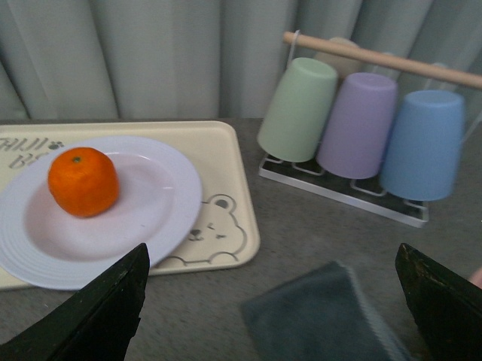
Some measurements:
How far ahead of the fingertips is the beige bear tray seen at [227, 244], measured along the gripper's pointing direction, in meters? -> 0.189 meters.
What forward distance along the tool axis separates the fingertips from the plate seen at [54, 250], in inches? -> 6.2 inches.
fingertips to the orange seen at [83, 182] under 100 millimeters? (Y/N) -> N.
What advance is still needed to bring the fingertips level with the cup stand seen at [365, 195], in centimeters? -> 27.5 centimeters.
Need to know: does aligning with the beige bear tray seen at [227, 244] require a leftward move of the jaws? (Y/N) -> Y.
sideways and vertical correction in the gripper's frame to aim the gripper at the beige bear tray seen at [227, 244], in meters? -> Left: 0.025 meters, down: 0.164 meters.
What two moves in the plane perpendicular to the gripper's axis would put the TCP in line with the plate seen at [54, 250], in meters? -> Left: 0.203 meters, down: 0.145 meters.
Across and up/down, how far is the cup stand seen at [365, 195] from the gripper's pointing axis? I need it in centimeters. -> Right: 16.3 centimeters, down: 15.0 centimeters.
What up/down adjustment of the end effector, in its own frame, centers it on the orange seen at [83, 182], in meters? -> Down: 0.085 meters.
